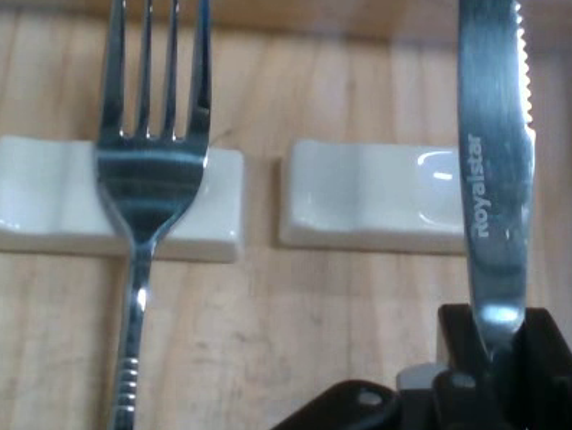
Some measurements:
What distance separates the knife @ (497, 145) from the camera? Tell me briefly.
17.4 cm, roughly.
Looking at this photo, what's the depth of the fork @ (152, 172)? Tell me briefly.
Roughly 26.0 cm from the viewpoint.
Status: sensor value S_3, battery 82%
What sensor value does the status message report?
The reported sensor value is S_3.
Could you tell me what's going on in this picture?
A black gripper holds a shiny knife upright in view, beside a fork and two glossy white rests on a pale wooden surface.
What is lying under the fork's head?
A glossy white block-shaped rest is under the fork's head.
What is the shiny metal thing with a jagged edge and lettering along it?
It is a table knife with a serrated edge.
